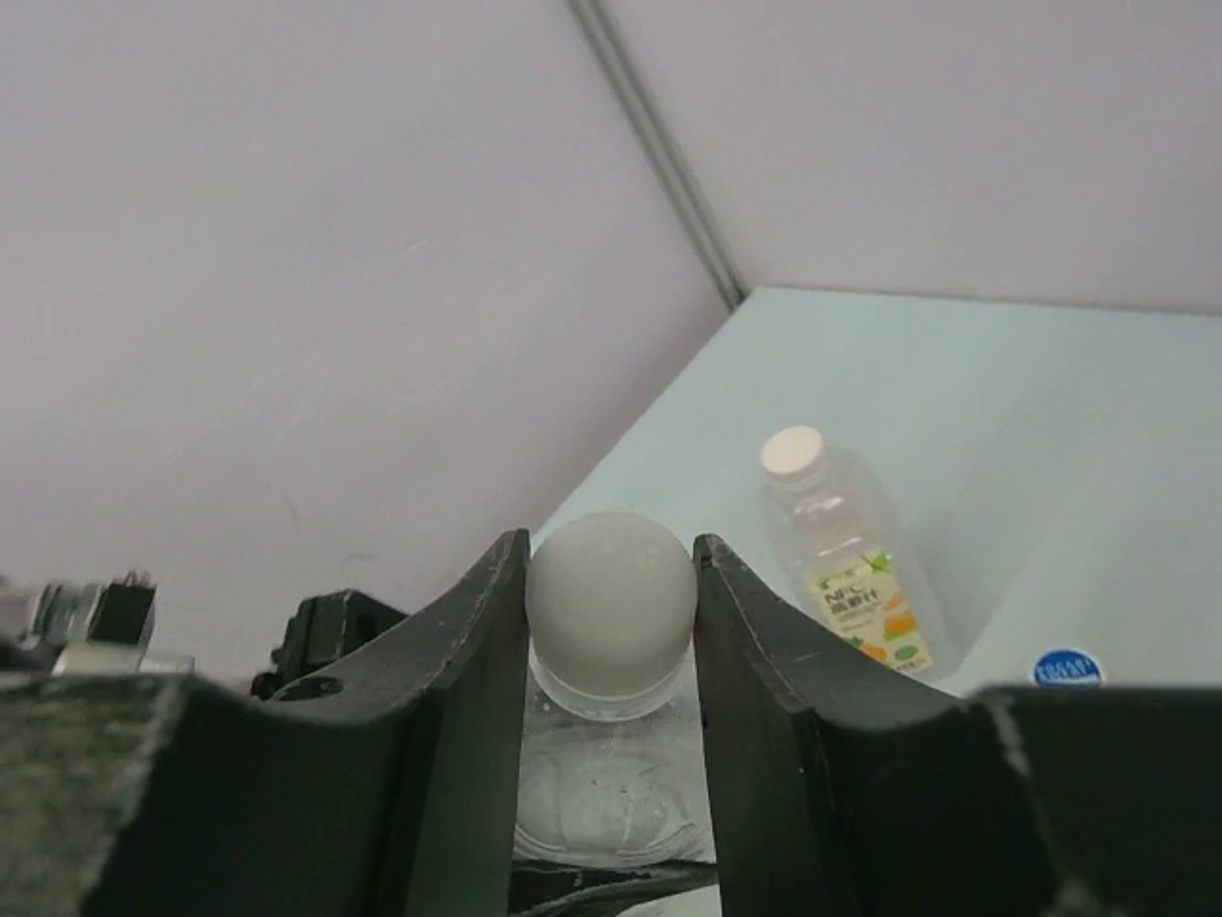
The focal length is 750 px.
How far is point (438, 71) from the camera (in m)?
0.77
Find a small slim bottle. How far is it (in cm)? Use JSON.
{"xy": [860, 581], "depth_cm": 45.9}
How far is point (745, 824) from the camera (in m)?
0.09
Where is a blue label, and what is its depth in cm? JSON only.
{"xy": [1062, 667], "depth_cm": 30.9}
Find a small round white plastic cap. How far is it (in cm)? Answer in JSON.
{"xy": [608, 577], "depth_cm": 13.7}
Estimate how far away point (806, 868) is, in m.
0.07
